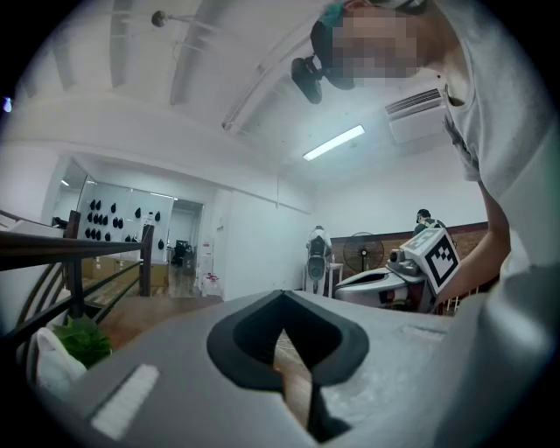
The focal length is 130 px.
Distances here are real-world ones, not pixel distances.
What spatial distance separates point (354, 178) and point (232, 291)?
373.1cm

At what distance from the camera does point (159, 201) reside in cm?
277.4

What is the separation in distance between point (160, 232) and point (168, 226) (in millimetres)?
263

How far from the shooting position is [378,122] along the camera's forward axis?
176.3 cm

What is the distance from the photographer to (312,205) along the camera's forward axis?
3.735 m

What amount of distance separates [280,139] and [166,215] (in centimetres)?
344.9

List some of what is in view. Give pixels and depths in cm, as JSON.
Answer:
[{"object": "strip light", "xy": [334, 143], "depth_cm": 194.7}]

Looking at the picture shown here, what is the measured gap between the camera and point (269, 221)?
2748 millimetres

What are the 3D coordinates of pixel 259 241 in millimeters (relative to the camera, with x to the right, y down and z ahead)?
(-431, 303, 2535)

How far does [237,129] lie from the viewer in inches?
88.98

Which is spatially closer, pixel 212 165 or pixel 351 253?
pixel 212 165

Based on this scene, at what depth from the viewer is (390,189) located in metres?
2.389

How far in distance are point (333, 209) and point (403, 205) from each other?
5.491ft

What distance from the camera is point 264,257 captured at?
8.398ft

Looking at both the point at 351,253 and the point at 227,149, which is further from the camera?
the point at 351,253

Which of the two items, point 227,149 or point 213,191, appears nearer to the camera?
point 227,149

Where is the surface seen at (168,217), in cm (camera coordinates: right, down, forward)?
(-302.1, -21.7, 290.0)

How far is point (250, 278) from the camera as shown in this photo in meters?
2.313
